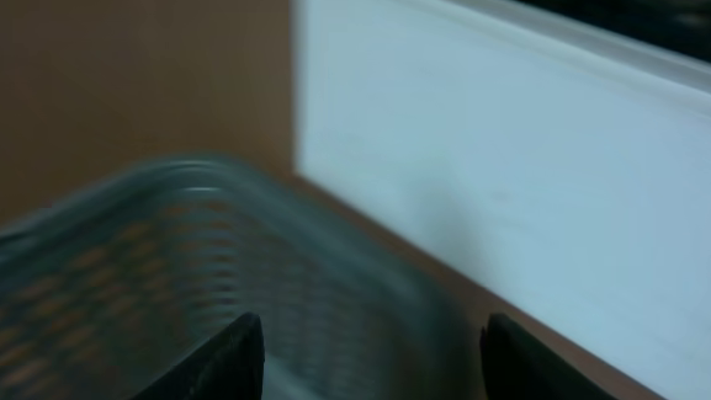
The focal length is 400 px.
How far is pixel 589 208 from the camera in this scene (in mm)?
438

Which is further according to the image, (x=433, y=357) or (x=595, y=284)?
(x=595, y=284)

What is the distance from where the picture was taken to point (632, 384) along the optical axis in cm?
51.7

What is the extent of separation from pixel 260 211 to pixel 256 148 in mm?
333

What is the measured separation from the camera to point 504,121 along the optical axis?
1.478 feet

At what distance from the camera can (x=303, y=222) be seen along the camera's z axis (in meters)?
0.31

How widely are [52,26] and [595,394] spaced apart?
0.47 meters

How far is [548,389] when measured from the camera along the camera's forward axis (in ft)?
0.20

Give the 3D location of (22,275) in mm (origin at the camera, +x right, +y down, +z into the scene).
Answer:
(-226, 51, 278)

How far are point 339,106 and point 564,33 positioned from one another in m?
0.32

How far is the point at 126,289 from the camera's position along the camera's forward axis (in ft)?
1.16

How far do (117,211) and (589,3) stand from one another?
1.682ft

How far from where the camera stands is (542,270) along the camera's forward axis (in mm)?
520

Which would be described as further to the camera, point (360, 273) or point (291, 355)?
point (291, 355)

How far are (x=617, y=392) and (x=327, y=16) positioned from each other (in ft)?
2.06

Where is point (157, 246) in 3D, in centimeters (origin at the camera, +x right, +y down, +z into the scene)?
(-17.5, 4.1, 35.9)

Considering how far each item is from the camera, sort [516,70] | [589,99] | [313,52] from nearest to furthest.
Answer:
[589,99] < [516,70] < [313,52]

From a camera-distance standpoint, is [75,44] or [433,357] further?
[75,44]

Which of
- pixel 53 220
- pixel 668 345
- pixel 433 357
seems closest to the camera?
pixel 433 357

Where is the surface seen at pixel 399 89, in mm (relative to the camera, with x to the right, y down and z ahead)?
(58, -146, 522)

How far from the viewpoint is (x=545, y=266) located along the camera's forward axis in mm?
515

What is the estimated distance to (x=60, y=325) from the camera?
1.048ft

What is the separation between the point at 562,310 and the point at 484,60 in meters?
0.35
